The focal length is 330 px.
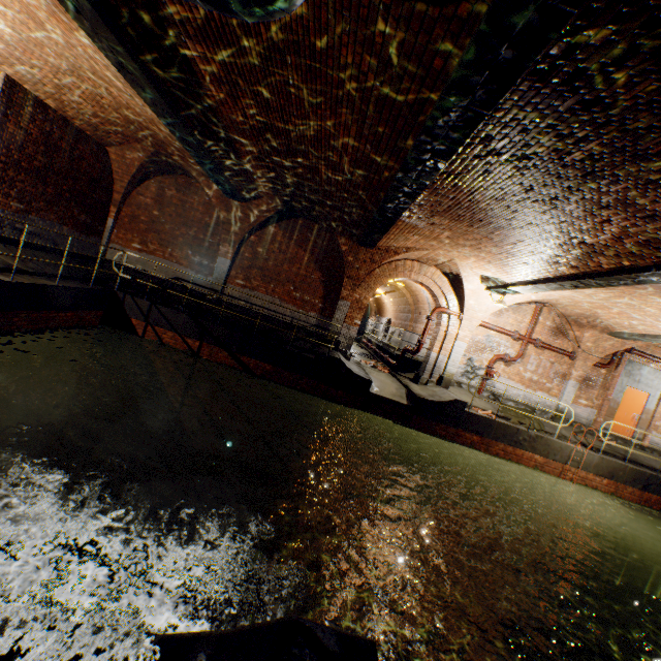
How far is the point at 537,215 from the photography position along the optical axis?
6453 millimetres

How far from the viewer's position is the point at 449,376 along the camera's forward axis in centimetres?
1348

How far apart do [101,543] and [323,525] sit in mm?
5958

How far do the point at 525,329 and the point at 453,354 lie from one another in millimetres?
3180

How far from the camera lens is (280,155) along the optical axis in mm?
7832

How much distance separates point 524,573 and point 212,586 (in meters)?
10.3

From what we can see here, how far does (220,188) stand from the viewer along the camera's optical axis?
10.9 m

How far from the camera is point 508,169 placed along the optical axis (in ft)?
16.8

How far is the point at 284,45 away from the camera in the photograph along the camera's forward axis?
14.3 ft

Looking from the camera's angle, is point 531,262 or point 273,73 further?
point 531,262

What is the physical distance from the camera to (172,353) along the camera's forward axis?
11.1 meters

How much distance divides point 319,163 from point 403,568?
1162 cm

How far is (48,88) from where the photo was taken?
8.25 metres

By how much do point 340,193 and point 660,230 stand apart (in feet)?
20.9

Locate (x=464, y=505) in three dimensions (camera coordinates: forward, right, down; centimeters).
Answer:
(1170, 473, 619)

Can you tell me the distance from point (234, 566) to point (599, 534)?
1267cm

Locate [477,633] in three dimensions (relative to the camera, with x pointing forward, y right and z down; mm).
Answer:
(8922, 3973, 8183)

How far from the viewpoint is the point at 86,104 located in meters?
8.78

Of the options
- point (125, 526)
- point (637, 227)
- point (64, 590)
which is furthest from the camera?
point (125, 526)

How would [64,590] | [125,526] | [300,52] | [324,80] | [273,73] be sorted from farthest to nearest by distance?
[125,526] → [64,590] → [273,73] → [324,80] → [300,52]

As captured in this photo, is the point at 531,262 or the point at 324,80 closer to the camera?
the point at 324,80

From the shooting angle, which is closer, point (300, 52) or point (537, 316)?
point (300, 52)

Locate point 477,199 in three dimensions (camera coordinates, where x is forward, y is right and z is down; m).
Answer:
(6.48, 2.89, -2.56)
